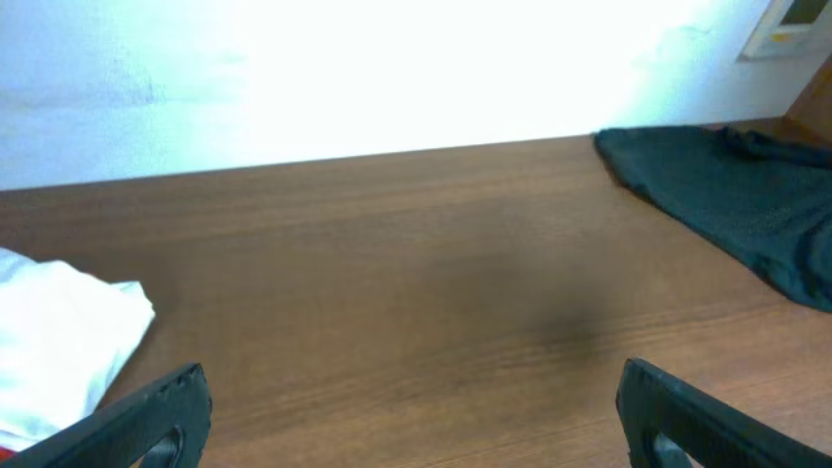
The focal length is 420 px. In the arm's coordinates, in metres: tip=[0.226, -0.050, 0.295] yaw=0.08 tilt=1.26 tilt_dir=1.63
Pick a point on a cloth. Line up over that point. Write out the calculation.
Cloth: at (76, 319)
Where the gripper would land: below the picture
Offset right in the picture ~ -0.293 m
Offset up in the picture ~ 0.170 m
Picture right, in the arm's axes = (cos(yaw), sin(yaw)) = (cos(0.08), sin(0.08)) = (0.997, 0.080)
Picture up, in the arm's axes = (-sin(yaw), cos(yaw)) = (-0.080, 0.997)
Move = offset right * picture right + offset up * picture up = -0.293 * (0.997, 0.080) + 0.170 * (-0.080, 0.997) = (-0.306, 0.146) m
New position = tip + move = (0.226, -0.050) + (-0.306, 0.146) = (-0.080, 0.096) m
Distance to move = sqrt((-0.306)**2 + 0.146**2) = 0.339 m
Lined up to begin with (within 0.02 m)? 0.339 >= 0.02, so no
